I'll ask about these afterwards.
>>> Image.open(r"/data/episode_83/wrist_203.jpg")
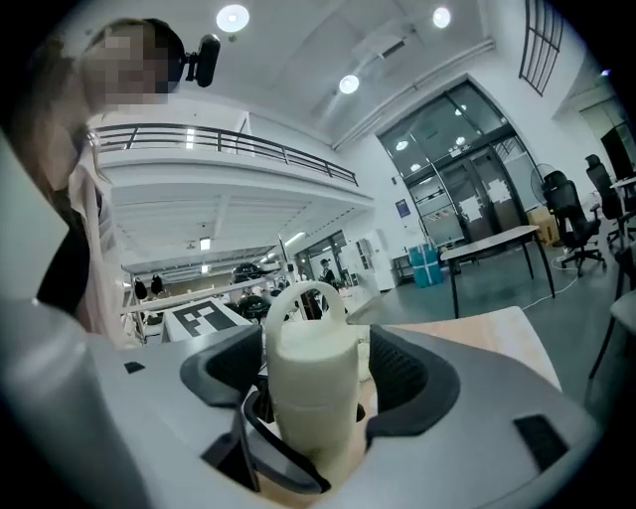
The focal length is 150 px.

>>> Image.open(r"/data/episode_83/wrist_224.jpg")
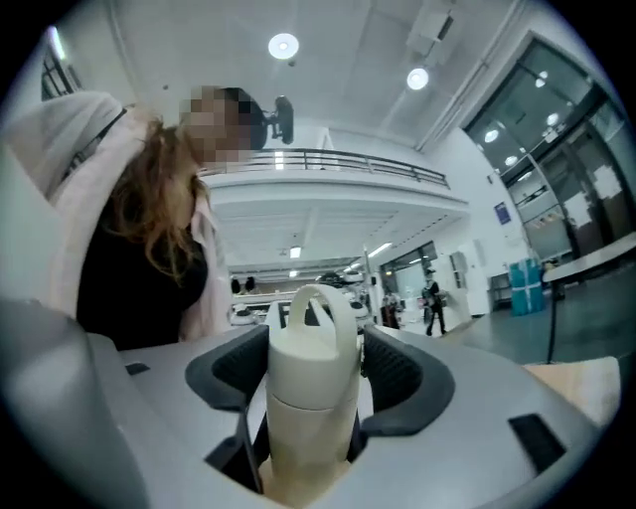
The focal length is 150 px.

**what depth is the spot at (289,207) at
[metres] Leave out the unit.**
2.05

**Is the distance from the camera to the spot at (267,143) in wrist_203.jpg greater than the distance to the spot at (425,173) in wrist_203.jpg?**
Nope

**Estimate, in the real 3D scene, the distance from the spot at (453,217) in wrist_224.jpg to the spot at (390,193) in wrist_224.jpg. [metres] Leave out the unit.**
2.54

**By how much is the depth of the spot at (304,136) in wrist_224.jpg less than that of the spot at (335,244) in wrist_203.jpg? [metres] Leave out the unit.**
2.33

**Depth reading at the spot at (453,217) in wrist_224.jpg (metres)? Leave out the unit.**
3.09

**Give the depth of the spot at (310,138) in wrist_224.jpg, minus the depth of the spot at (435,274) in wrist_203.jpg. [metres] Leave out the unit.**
0.71

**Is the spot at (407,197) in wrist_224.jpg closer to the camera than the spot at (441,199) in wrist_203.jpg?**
Yep

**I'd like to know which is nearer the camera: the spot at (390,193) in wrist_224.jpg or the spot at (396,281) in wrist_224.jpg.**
spot at (390,193) in wrist_224.jpg

